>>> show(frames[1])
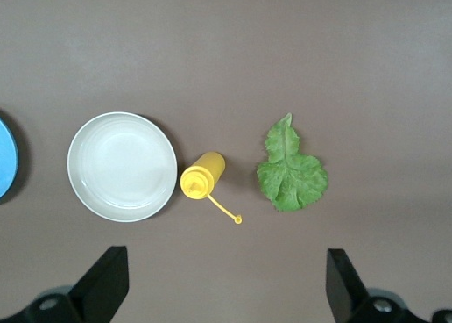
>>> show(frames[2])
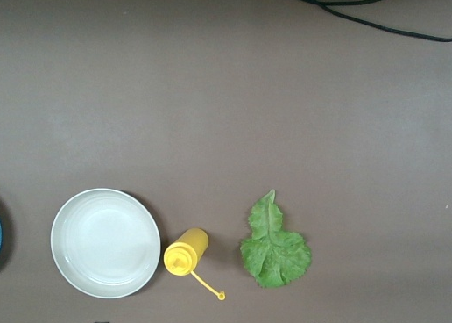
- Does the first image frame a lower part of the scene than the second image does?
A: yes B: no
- A
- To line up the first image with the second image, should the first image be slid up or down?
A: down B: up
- A
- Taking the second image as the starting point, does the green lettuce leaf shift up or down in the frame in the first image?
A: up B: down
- A
